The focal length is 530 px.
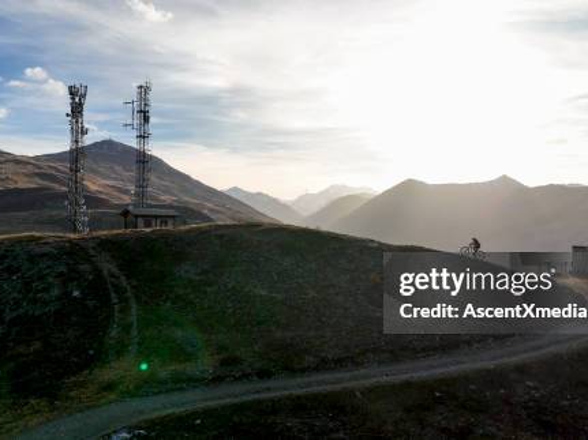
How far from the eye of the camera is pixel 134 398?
1235 inches

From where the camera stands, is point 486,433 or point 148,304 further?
point 148,304

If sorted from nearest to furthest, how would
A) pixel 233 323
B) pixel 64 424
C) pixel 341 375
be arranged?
pixel 64 424 < pixel 341 375 < pixel 233 323

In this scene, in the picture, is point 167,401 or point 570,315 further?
point 570,315

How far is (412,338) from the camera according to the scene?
4030 centimetres

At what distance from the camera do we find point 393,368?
3521cm

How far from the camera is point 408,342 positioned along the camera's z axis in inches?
1560

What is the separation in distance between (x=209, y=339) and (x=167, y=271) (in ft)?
40.6

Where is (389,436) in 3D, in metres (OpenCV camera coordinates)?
(4.99, 11.34, 27.62)

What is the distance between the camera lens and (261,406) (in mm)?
29572

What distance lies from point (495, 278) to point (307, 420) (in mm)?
30753

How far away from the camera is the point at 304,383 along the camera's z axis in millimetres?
32897

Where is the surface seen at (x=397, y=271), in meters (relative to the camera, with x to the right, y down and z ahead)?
(10.21, 5.12, 52.05)

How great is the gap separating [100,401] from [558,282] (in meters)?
47.5

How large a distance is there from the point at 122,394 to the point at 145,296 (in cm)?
1414

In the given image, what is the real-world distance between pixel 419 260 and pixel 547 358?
65.3ft

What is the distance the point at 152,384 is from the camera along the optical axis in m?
33.0

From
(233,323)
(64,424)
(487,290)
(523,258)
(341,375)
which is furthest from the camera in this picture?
(523,258)

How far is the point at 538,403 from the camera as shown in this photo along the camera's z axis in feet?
102

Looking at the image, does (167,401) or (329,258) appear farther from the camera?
(329,258)

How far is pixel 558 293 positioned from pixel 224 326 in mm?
33308

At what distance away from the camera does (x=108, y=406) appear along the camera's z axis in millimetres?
30243

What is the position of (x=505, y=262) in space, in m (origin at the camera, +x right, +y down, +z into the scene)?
(26.08, 5.24, 64.88)
